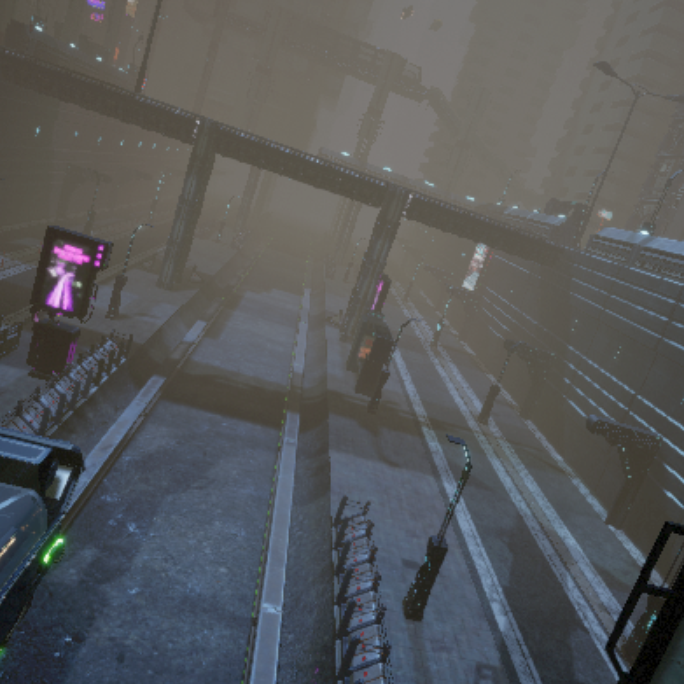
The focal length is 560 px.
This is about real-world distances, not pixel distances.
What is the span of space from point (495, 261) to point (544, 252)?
519 inches

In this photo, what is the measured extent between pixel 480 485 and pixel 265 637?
1410 centimetres

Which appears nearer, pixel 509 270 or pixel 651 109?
pixel 509 270

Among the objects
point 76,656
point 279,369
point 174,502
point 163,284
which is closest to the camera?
point 76,656

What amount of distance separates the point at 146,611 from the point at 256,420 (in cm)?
1276

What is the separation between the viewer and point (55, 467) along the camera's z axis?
1180 centimetres

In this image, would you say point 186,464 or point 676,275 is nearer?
point 186,464

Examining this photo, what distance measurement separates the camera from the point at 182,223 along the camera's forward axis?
38.8 meters

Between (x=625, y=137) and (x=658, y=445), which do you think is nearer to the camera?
(x=658, y=445)

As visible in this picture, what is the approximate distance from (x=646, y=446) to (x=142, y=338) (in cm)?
2573

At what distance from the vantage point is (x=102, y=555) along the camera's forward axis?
17.4 metres

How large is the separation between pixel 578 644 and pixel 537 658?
2039 mm

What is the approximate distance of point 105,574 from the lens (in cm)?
1678

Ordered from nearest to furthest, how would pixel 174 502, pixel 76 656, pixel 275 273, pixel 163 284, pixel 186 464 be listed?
pixel 76 656, pixel 174 502, pixel 186 464, pixel 163 284, pixel 275 273

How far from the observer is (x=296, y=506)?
2236cm

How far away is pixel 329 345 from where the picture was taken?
4002 centimetres

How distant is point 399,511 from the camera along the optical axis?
73.2ft

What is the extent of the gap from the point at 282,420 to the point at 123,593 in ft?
44.0

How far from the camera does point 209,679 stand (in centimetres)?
1468

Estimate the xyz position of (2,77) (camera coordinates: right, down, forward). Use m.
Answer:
(-21.29, -16.82, 35.89)

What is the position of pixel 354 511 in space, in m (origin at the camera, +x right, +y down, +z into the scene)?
(0.54, 6.21, 21.36)

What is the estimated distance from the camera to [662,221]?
48260 millimetres

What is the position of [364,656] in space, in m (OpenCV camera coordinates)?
(0.63, 7.73, 14.51)
